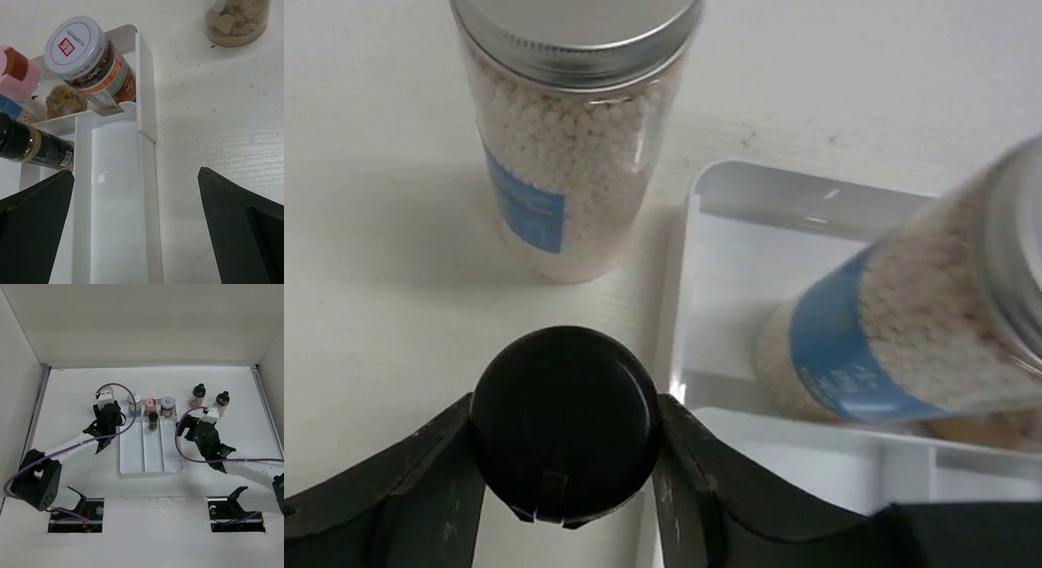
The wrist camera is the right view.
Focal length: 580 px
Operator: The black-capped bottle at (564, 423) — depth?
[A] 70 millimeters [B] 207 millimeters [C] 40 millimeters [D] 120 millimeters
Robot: D
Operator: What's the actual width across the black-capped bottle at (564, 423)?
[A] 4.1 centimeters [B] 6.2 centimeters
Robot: A
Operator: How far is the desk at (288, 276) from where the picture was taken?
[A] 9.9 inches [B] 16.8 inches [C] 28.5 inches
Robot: A
